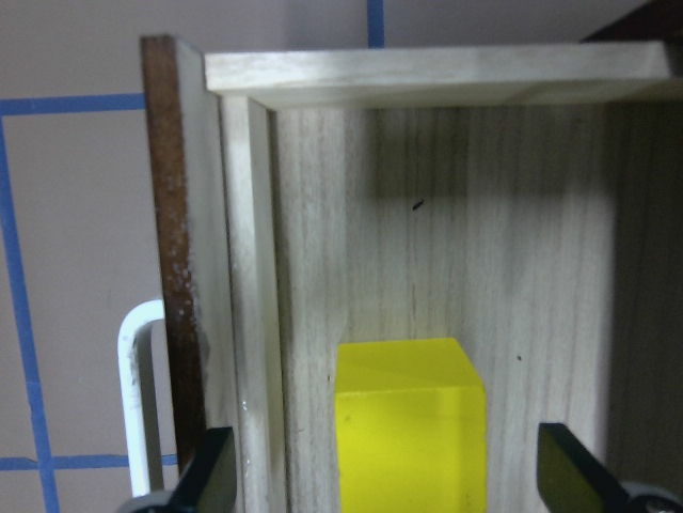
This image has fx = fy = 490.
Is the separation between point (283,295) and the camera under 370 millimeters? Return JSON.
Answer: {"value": true}
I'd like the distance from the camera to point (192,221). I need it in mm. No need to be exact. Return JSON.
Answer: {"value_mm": 155}
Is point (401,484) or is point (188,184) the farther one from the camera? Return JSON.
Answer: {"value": "point (401,484)"}
